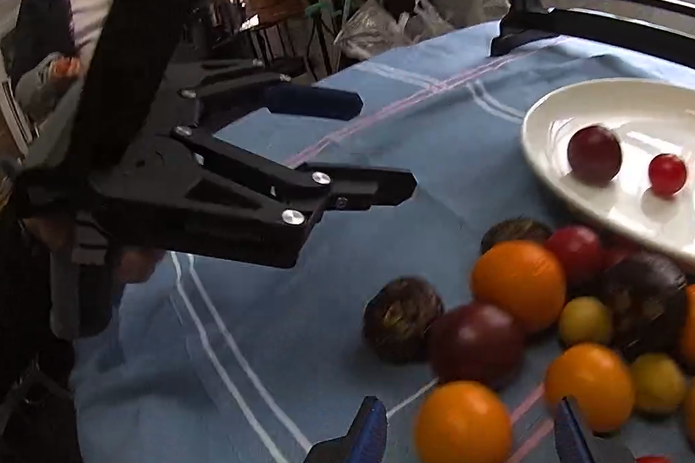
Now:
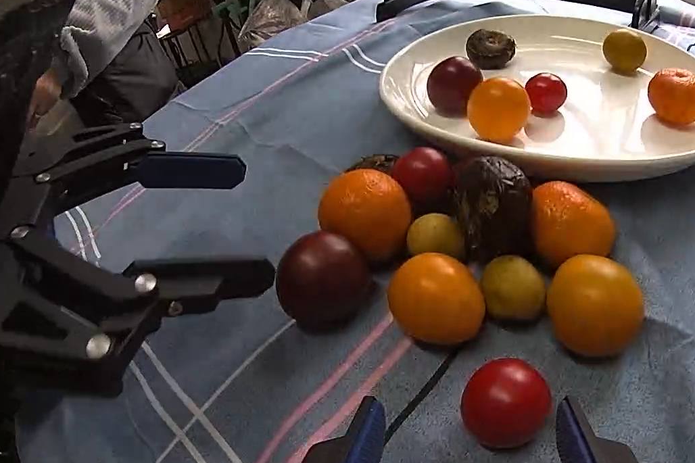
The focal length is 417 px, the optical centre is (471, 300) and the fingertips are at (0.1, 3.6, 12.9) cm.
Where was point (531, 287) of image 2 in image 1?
[678, 389]
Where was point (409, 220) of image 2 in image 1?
[564, 301]
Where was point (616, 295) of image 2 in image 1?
out of view
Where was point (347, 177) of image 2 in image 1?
[508, 248]
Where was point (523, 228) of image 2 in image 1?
[673, 329]
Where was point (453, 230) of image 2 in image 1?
[605, 318]
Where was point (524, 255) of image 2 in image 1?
[671, 355]
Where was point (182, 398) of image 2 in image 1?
[286, 424]
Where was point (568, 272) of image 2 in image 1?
out of view
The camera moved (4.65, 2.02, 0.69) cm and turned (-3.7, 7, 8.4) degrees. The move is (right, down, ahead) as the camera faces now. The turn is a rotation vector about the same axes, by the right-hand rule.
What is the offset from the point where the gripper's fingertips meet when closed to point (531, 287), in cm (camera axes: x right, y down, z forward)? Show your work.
Match in image 1: (678, 389)
Lens distortion: too large to triangulate
Estimated depth ≈ 16.1 cm
Right of the camera = (x - centre x) × depth / focal length = (531 - 471) × 16.1 / 417 = 2.3 cm
Down from the camera = (y - centre y) × depth / focal length = (287 - 300) × 16.1 / 417 = -0.5 cm
Offset = (right, down, depth) - fingertips = (2.3, -0.5, 16.1) - (0.1, 3.6, 12.9) = (2.2, -4.1, 3.2) cm
Is that point where the fingertips would close? no
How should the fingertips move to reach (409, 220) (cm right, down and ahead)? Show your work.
Match in image 1: (564, 301)
Lens distortion: small
Without the rotation = (564, 301) rotated by (3.7, -7, -8.4) degrees = (509, 265)
Shift in x = 509 - 409 = 100 px
Pixels from centre = 509 - 471 = 38 px
Depth = (focal length × move right - pixels from centre × move ahead) / shift = (417 × 4.65 - 38 × 0.69) / 100 = (1939.05 - 26.22) / 100 = 1912.83 / 100 = 19.1 cm
Right of the camera = (x - centre x) × depth / focal length = (409 - 471) × 19.1 / 417 = -2.8 cm
Down from the camera = (y - centre y) × depth / focal length = (220 - 300) × 19.1 / 417 = -3.7 cm
Offset = (right, down, depth) - fingertips = (-2.8, -3.7, 19.1) - (0.1, 3.6, 12.9) = (-2.9, -7.3, 6.2) cm
Is that point where the fingertips would close? no
